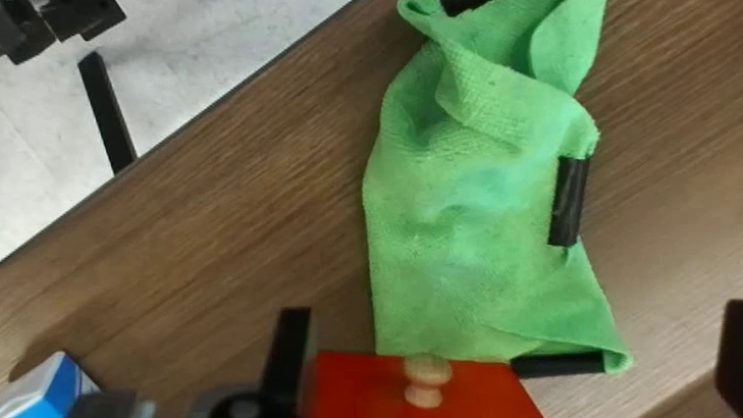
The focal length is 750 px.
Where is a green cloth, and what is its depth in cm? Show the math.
Pixel: (481, 208)
Edges: (366, 168), (593, 155)
Span in the image = sqrt((593 - 366)^2 + (168 - 155)^2) = 227 px
True span ≈ 10.4 cm
Depth = focal length * true span / span in the image = 750 * 10.4 / 227 = 34.4 cm
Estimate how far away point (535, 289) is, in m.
0.38
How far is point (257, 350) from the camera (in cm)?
38.9
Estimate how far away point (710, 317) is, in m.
0.41
